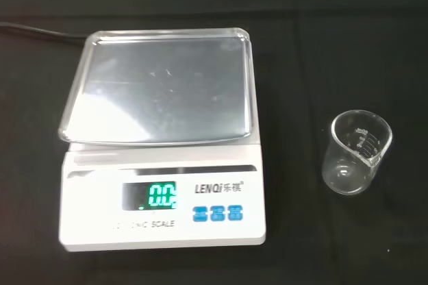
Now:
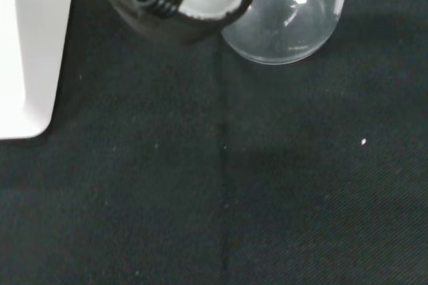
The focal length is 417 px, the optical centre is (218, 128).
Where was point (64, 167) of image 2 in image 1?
[270, 259]
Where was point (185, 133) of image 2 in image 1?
[316, 246]
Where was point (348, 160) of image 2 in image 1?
[382, 259]
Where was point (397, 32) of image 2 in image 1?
[395, 206]
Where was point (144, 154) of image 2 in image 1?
[301, 254]
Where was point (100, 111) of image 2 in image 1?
[279, 235]
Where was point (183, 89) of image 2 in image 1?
[312, 227]
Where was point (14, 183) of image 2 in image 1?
[252, 265]
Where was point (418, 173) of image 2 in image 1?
[408, 264]
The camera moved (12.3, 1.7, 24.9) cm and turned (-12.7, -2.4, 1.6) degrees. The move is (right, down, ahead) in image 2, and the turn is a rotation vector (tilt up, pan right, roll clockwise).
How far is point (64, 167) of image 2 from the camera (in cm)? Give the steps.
Match in image 1: (270, 259)
Lens distortion: small
With the camera's turn undone = (270, 259) rotated by (12.7, 2.4, -1.6) degrees = (288, 161)
Parallax in x = 288 - 64 = 224 px
Pixels from centre = 288 - 218 = 70 px
Depth = (focal length * move right - pixels from centre * move ahead) / parallax = (417 * 12.3 - 70 * 24.9) / 224 = (5129.1 - 1743) / 224 = 3386.1 / 224 = 15.1 cm
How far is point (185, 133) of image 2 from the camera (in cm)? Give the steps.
Match in image 1: (316, 246)
Lens distortion: small
With the camera's turn undone = (316, 246) rotated by (12.7, 2.4, -1.6) degrees = (333, 148)
Parallax in x = 333 - 185 = 148 px
Pixels from centre = 333 - 218 = 115 px
Depth = (focal length * move right - pixels from centre * move ahead) / parallax = (417 * 12.3 - 115 * 24.9) / 148 = (5129.1 - 2863.5) / 148 = 2265.6 / 148 = 15.3 cm
